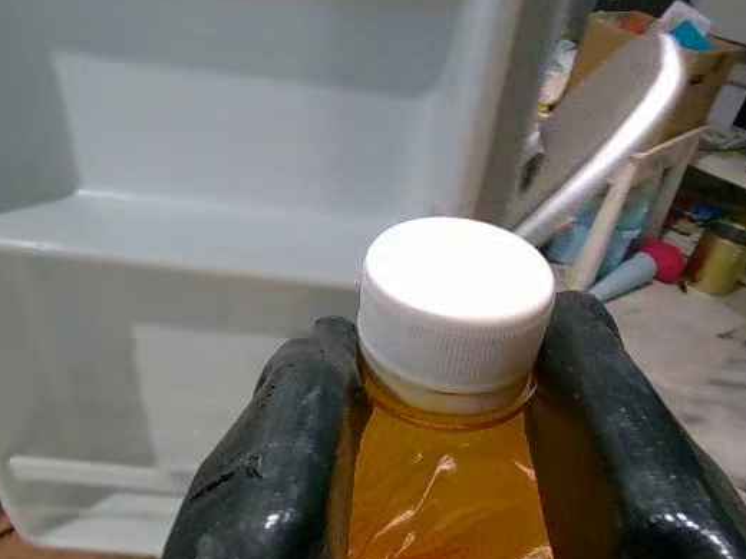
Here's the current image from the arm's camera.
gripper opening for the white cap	2.6 centimetres
